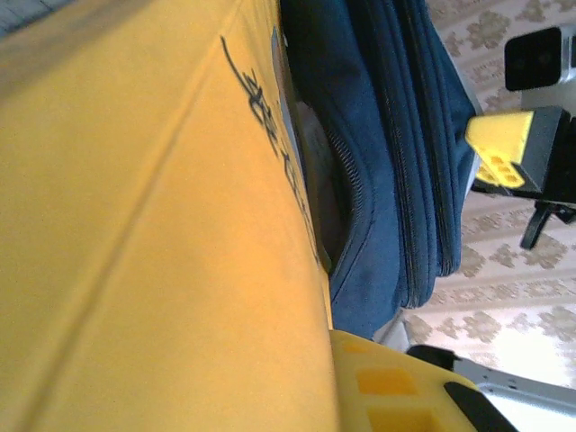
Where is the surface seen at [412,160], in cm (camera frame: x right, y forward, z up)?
(6.5, 18.7, 3.0)

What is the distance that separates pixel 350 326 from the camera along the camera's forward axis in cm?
21.5

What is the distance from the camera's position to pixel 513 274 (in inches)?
26.46

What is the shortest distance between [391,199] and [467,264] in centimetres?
61.7

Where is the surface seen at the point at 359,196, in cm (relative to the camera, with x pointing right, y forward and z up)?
(3.3, 17.0, 1.0)

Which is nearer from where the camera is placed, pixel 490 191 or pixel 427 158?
pixel 427 158

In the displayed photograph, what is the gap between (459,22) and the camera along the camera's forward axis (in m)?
0.66

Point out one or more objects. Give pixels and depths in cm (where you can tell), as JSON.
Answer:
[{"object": "cover", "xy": [153, 225]}, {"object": "navy fabric", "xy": [387, 180], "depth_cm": 18.2}]

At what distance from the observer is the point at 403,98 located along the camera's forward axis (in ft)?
0.59

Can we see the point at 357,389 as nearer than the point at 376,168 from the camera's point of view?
Yes

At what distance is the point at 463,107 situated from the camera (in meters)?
0.23

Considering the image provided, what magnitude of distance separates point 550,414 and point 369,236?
0.38m

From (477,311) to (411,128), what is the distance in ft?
2.19

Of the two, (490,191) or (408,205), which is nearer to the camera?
(408,205)

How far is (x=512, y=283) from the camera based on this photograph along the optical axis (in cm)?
67.5

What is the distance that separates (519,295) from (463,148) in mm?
582

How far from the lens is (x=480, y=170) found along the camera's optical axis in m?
0.26

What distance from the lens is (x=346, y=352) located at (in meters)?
0.08
